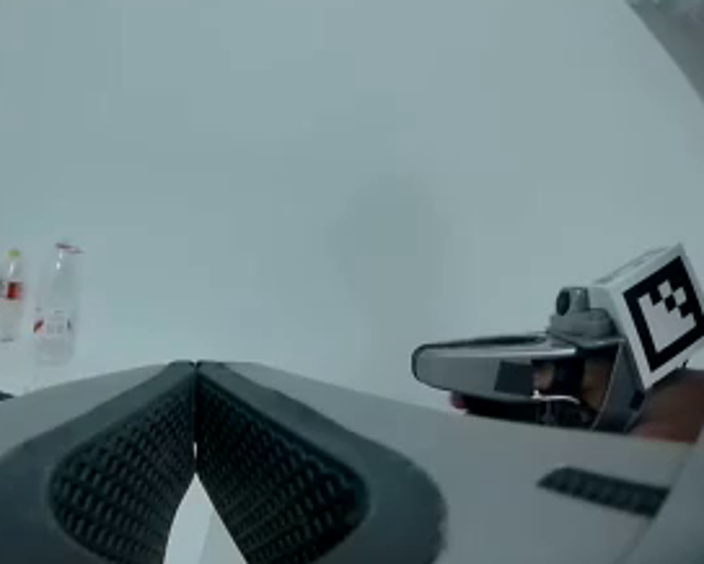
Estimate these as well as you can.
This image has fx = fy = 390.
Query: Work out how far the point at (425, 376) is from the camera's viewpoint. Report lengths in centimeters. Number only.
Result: 28.6
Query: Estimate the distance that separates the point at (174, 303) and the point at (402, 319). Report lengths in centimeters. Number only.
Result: 54.2
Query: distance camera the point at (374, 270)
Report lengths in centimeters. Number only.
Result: 96.9
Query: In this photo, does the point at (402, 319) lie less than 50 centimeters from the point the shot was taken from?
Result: no
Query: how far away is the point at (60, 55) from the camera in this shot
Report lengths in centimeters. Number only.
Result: 73.4
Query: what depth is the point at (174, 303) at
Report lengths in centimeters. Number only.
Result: 88.2
